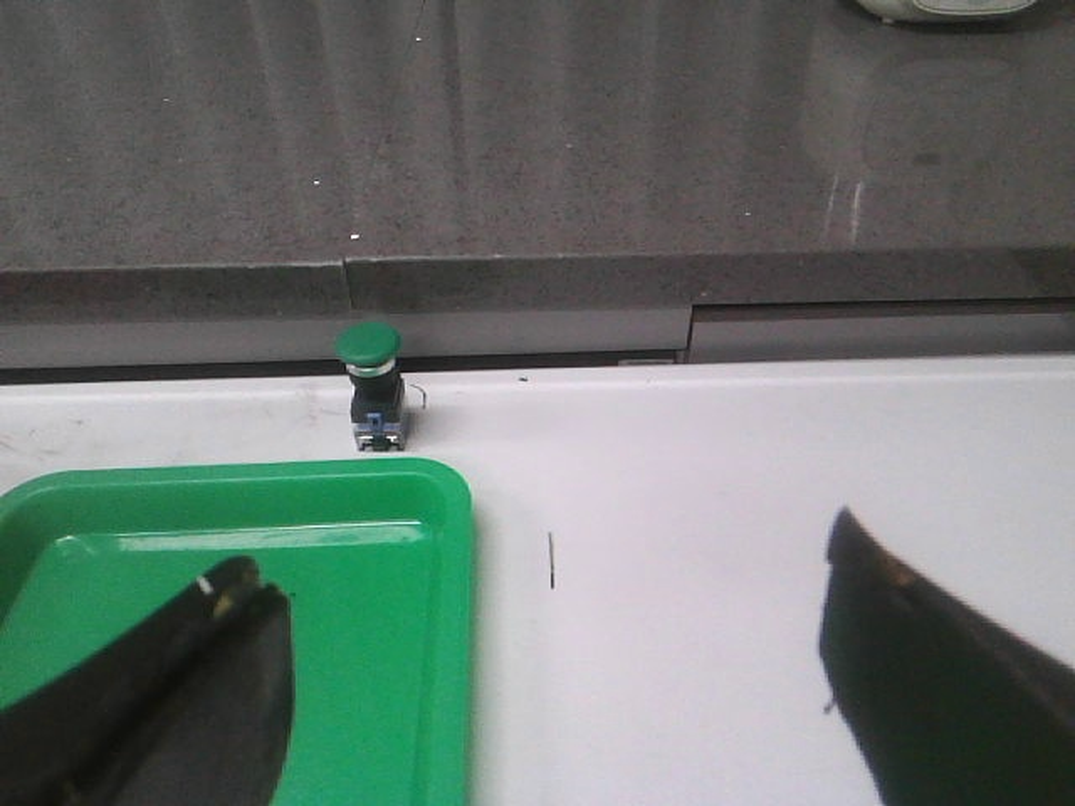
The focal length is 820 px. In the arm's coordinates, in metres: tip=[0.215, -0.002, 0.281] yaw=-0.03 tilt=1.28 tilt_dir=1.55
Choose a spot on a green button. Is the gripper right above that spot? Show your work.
Green button: pixel (372, 343)
Going straight down, the gripper lands: below the picture
Gap right in the picture ≈ -0.106 m
Gap up in the picture ≈ 0.324 m
Picture right, in the arm's axes = (cos(yaw), sin(yaw)) = (cos(-0.03), sin(-0.03)) = (1.000, -0.030)
Picture up, in the arm's axes = (-sin(yaw), cos(yaw)) = (0.030, 1.000)
Move = gap right * picture right + gap up * picture up = -0.106 * (1.000, -0.030) + 0.324 * (0.030, 1.000) = (-0.096, 0.327) m
Goal = tip + move = (0.215, -0.002) + (-0.096, 0.327) = (0.119, 0.325) m
Distance to move = sqrt((-0.096)^2 + 0.327^2) = 0.341 m
Lined up (within 0.02 m)? 0.341 >= 0.02, so no
